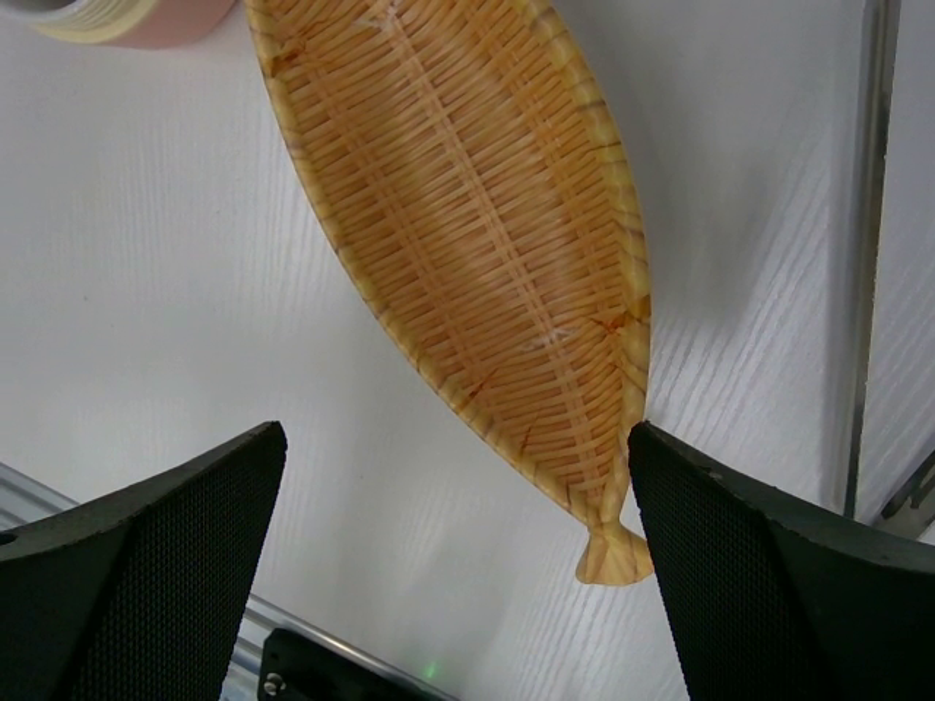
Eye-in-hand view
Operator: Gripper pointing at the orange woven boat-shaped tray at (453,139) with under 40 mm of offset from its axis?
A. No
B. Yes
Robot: B
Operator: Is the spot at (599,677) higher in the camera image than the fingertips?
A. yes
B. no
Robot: B
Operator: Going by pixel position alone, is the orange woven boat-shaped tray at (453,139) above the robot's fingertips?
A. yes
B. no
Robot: A
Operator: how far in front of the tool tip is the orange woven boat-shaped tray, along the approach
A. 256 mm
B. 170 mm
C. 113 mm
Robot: C
